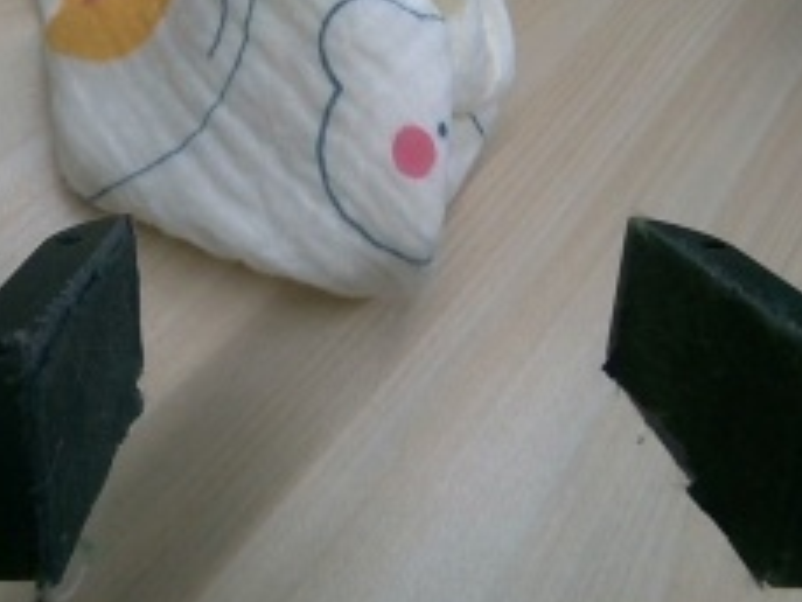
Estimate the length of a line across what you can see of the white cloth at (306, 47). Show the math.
Physical size ≈ 9.3 cm
Edge pixels: (47, 47), (509, 47)
Apparent size = 509 − 47 = 462 px
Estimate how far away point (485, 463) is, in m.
0.153
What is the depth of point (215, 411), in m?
0.140
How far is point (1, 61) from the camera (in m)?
0.155
